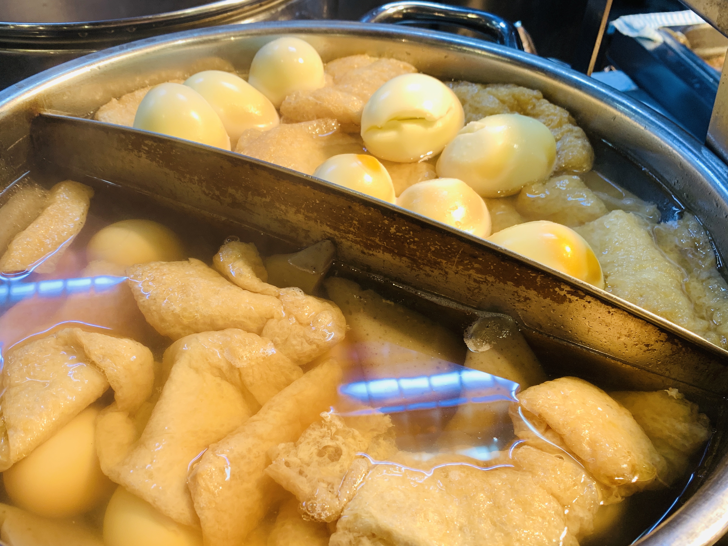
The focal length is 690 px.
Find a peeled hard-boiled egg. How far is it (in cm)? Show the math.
Location: (499, 154)
Endpoints: (436, 165), (554, 145)
Size in pixels = √((554 − 436)² + (165 − 145)²) = 120 px
Actual size ≈ 5.6 cm
Distance from the camera = focal length × actual size ÷ size in pixels = 690 × 5.6 ÷ 120 = 32.2 cm
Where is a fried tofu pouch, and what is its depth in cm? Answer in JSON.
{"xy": [467, 528], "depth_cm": 22.2}
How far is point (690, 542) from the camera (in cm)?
18.7
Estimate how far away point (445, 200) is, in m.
0.297
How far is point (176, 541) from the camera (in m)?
0.231
